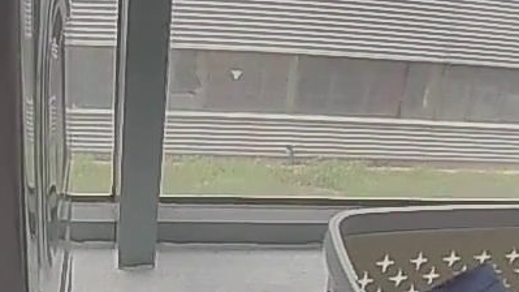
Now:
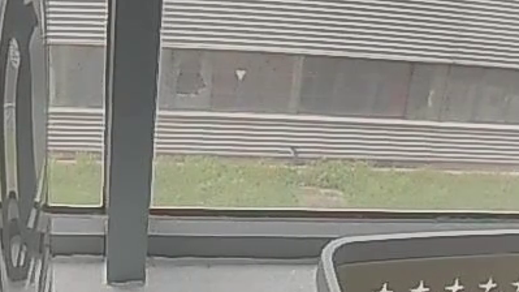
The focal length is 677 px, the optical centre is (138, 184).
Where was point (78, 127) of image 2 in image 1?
[88, 126]
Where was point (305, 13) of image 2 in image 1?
[305, 9]
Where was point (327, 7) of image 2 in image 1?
[327, 2]
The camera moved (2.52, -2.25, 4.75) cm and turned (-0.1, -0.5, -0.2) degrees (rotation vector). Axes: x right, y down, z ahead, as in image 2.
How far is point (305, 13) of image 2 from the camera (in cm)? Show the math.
Match in image 1: (305, 9)
Lens distortion: too large to triangulate
Depth ≈ 111.0 cm
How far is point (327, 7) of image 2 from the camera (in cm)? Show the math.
Match in image 1: (327, 2)
Lens distortion: too large to triangulate
Depth ≈ 110.8 cm
